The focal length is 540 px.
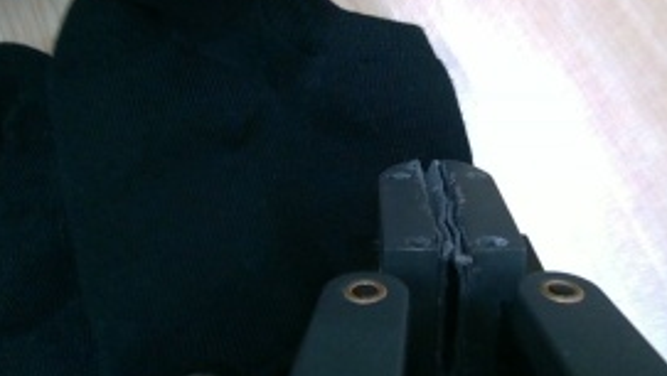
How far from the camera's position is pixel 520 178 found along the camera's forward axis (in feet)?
0.376

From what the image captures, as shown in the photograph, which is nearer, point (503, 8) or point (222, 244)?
point (222, 244)

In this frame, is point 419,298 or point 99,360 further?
point 99,360

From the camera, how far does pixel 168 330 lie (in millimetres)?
99

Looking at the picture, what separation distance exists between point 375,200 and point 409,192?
1.5 centimetres

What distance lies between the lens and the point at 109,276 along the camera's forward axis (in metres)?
0.106

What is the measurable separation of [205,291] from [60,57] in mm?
79

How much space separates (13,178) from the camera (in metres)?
0.139

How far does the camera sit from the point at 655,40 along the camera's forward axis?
0.387ft

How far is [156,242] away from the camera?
107mm

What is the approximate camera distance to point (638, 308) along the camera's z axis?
0.100 m

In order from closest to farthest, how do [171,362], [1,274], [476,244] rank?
[476,244] < [171,362] < [1,274]

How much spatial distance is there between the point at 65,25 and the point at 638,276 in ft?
0.497

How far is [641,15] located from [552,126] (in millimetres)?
37

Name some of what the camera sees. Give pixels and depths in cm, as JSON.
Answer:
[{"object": "black fabric", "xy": [237, 131], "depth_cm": 11.9}]

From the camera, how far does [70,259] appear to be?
4.90 inches

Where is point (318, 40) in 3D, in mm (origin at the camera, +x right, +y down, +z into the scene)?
(-3, -34, 123)

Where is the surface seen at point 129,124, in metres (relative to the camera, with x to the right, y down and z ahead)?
(-0.045, -0.014, 0.124)
